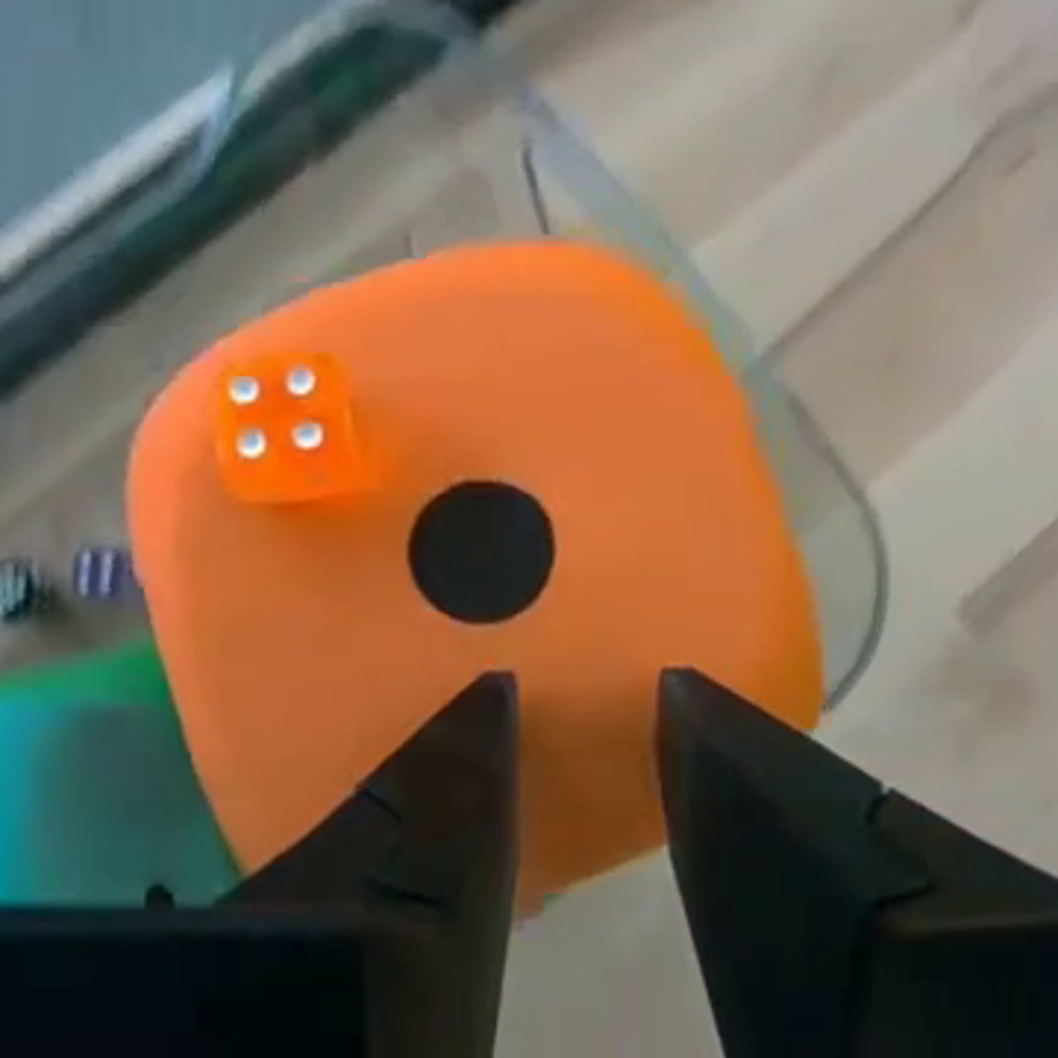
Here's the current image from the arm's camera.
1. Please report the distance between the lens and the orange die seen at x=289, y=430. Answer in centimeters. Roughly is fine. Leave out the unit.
11
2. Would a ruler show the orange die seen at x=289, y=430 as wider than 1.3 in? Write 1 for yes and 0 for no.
0
